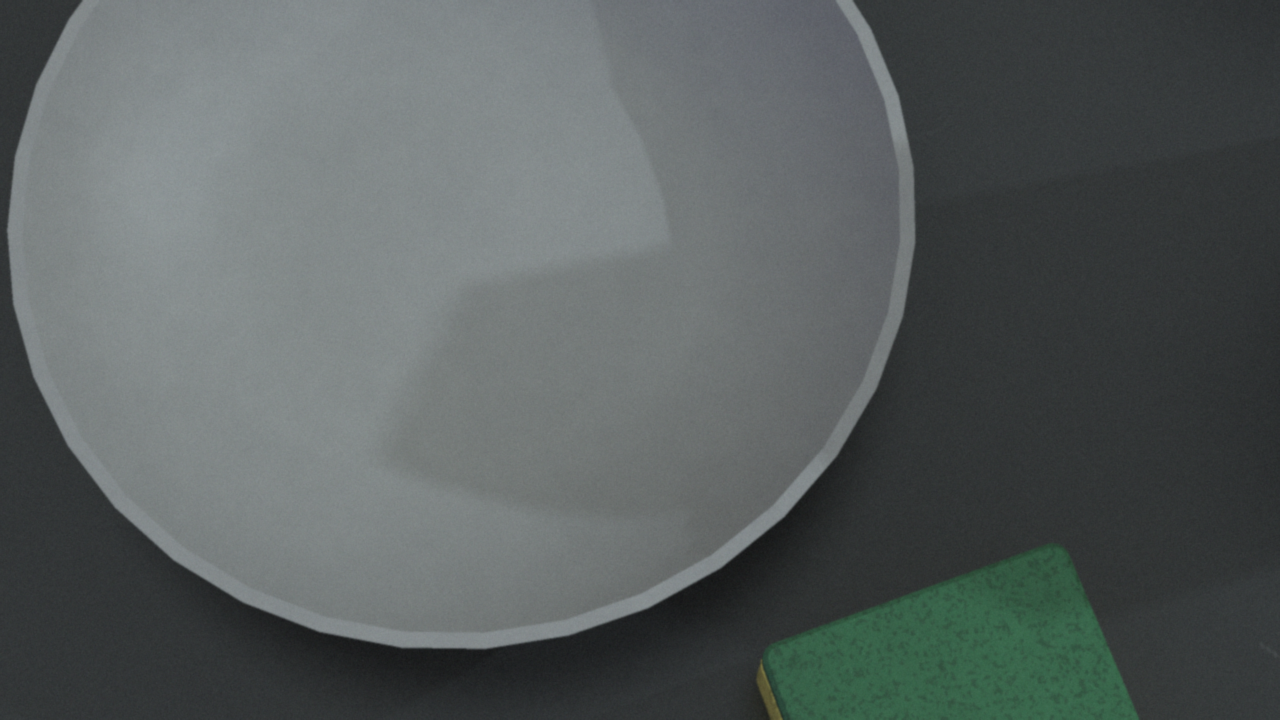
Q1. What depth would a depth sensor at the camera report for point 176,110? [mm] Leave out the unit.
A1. 478

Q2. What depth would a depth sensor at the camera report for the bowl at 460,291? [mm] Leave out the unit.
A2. 479

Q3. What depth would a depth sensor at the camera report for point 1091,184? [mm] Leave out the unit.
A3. 489

